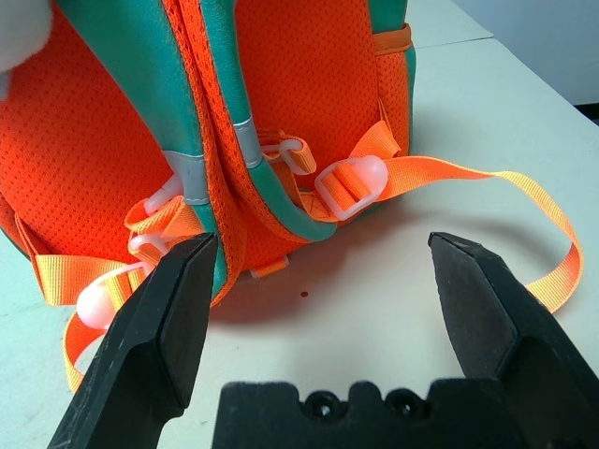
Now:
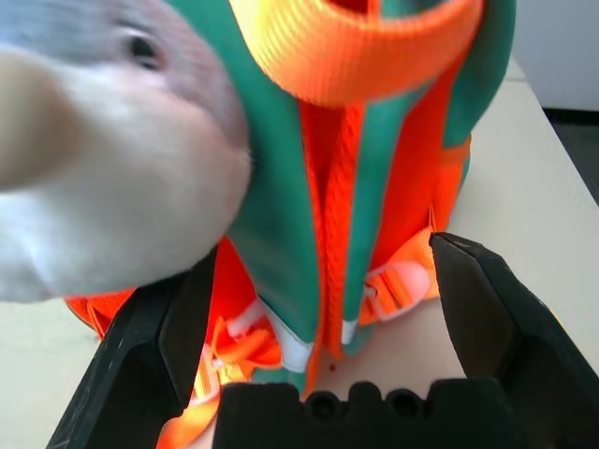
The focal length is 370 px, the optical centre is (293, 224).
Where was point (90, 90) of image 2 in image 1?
out of view
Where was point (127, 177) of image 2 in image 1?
out of view
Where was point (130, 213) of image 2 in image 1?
out of view
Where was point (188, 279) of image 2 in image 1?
on the gripper
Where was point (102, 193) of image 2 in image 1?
out of view
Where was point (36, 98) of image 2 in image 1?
out of view
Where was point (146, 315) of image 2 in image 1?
on the gripper
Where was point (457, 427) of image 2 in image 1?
on the gripper
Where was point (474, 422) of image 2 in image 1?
on the gripper
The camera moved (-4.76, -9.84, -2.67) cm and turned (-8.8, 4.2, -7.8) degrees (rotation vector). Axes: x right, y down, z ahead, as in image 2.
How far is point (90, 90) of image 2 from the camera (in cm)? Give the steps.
Same point in image 1: out of view, so can't triangulate
Estimated depth: about 6.0 cm
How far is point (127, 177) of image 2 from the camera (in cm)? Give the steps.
Same point in image 1: out of view, so can't triangulate
Estimated depth: about 6.4 cm
